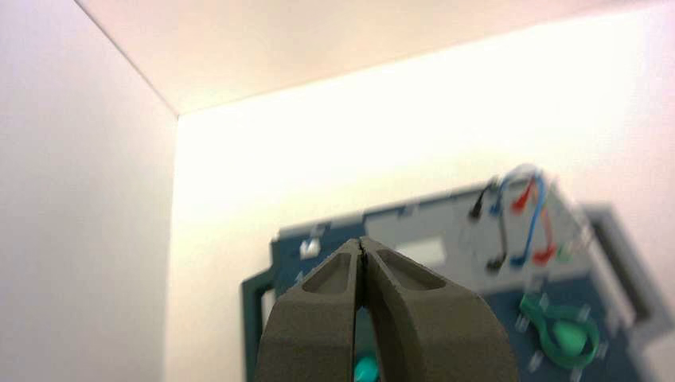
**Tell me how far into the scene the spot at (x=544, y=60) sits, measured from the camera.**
51.8cm

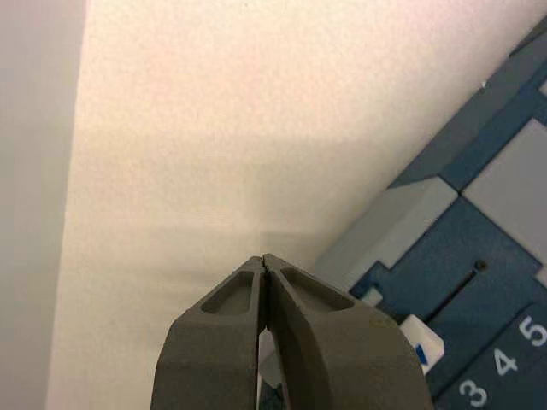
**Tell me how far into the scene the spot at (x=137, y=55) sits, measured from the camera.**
23.2cm

